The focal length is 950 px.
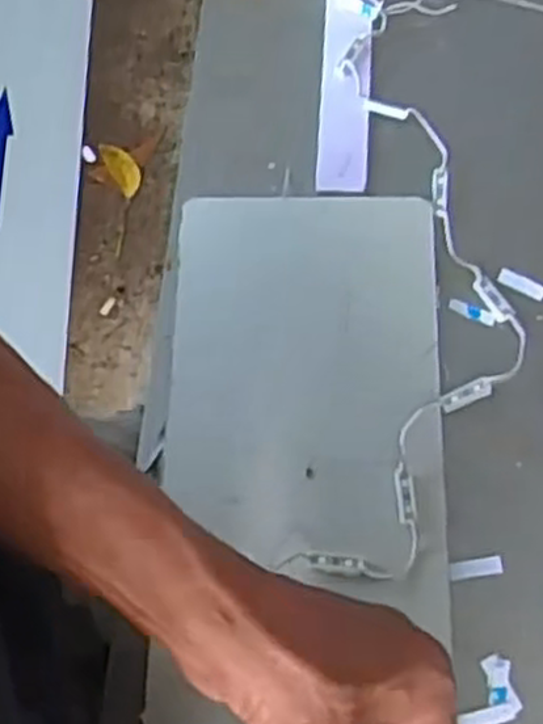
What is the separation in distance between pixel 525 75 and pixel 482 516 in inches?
10.13

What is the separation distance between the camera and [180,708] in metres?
0.450

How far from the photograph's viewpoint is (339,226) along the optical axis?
52.5cm

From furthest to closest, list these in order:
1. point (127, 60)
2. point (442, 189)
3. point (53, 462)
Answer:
1. point (127, 60)
2. point (442, 189)
3. point (53, 462)

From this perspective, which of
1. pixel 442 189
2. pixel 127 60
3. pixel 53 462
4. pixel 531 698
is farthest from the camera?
pixel 127 60

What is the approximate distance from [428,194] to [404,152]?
2.9 centimetres

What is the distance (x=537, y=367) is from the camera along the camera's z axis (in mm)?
494

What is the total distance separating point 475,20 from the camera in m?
0.562

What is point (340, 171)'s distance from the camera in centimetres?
53.3

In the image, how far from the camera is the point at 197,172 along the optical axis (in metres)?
0.531

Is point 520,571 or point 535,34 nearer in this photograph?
point 520,571

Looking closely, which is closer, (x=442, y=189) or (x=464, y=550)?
(x=464, y=550)

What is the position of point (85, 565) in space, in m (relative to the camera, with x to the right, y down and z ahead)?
(-0.065, 0.070, 0.342)

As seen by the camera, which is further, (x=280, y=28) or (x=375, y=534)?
(x=280, y=28)

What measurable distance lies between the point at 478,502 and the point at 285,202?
0.625ft

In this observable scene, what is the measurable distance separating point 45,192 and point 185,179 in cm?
117.6

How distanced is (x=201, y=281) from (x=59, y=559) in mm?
213

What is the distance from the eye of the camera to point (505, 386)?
49.0 centimetres

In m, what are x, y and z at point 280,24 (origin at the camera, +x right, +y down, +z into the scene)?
(0.005, -0.205, 0.558)

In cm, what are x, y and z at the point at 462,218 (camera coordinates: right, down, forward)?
(10.5, -8.0, 52.0)

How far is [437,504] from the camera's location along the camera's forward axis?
47.6 centimetres

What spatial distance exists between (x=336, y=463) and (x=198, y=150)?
19.2 centimetres

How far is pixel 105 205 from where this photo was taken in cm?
140.5
